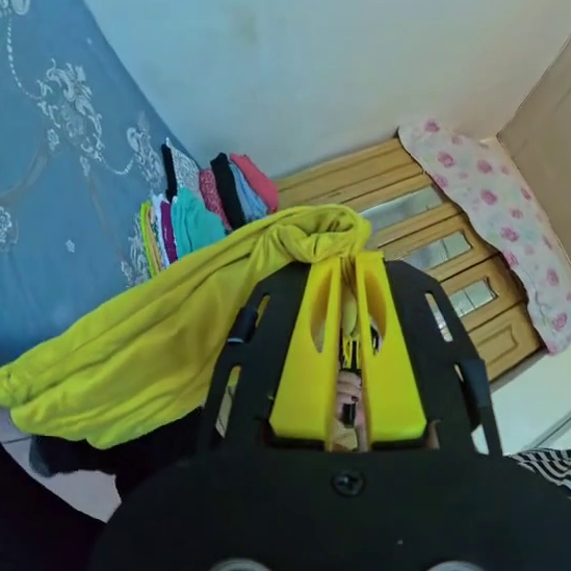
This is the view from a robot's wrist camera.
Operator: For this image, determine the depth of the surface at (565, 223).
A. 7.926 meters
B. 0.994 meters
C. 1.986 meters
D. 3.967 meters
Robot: C
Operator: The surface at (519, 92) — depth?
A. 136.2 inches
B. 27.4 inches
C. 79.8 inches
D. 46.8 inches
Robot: C
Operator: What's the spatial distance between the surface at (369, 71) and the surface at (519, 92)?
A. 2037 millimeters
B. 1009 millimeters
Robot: A
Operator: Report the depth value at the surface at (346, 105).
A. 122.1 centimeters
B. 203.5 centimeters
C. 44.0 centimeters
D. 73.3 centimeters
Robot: B
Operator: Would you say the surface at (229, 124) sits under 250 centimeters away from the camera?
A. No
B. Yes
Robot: B
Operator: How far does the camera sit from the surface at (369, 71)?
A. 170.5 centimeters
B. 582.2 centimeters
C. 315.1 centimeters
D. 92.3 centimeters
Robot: A
